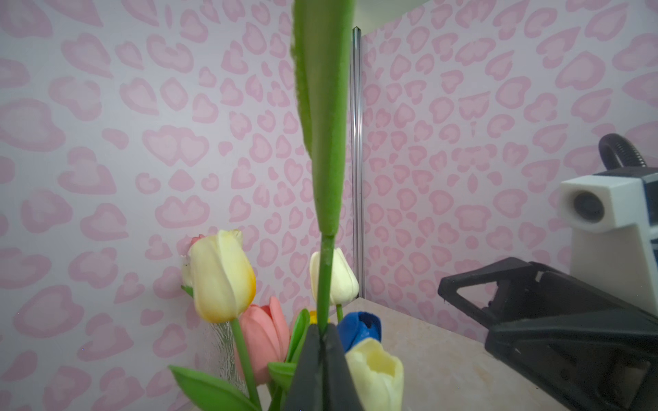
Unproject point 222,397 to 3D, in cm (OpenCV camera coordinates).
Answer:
(-5.7, 10.5, 13.5)

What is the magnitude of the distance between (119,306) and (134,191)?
0.636 feet

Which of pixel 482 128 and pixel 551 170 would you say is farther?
pixel 482 128

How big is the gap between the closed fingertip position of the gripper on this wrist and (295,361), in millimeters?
70

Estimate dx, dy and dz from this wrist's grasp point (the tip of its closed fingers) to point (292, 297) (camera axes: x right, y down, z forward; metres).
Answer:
(-0.082, 0.212, 0.605)

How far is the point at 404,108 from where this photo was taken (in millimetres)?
775

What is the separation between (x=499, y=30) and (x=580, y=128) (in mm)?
300

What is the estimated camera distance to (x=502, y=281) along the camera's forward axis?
0.203m

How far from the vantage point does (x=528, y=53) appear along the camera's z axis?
56.2 centimetres

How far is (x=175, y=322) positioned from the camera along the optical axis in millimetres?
474

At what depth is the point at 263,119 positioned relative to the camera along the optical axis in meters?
0.620

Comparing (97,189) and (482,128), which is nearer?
(97,189)

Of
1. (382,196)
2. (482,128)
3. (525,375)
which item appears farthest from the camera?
(382,196)

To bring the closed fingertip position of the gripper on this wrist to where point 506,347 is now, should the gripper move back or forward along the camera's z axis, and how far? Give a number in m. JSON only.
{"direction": "forward", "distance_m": 0.044}

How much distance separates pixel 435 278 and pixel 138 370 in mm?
789

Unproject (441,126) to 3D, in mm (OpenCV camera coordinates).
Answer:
(373, -226, 704)

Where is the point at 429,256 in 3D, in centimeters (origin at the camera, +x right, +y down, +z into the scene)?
(36.1, 15.9, 75.9)

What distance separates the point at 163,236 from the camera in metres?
0.459

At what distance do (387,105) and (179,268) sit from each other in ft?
2.541

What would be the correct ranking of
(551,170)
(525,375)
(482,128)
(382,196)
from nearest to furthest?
(525,375) → (551,170) → (482,128) → (382,196)

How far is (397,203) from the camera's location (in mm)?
819

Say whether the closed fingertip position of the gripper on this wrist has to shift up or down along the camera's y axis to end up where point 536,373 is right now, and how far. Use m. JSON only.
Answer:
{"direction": "down", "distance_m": 0.043}

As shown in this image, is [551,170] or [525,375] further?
[551,170]

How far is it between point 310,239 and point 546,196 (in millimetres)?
628

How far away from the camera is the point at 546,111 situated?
1.801ft

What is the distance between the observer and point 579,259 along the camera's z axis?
17.3cm

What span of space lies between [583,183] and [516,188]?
1.836ft
